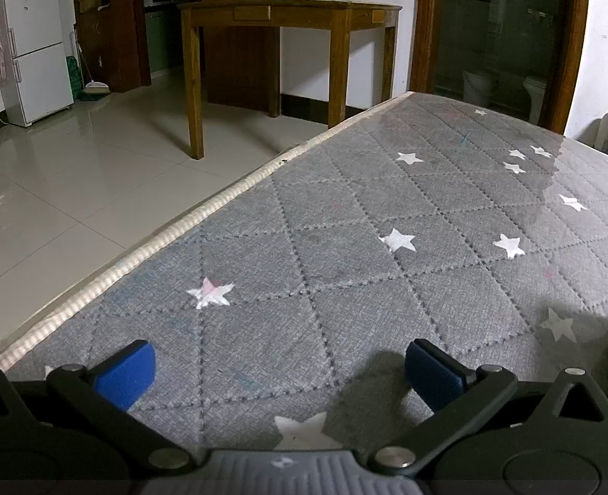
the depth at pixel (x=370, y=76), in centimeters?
195.5cm.
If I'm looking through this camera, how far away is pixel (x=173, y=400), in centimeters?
13.7cm.
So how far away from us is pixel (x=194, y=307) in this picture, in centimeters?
17.9cm.
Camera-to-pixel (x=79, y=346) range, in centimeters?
15.4cm.
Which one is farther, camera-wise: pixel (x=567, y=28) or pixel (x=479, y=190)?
Pixel (x=567, y=28).
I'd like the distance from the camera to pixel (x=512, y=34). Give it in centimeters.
262.3cm.
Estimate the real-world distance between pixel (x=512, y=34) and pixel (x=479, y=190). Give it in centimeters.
336.1cm.
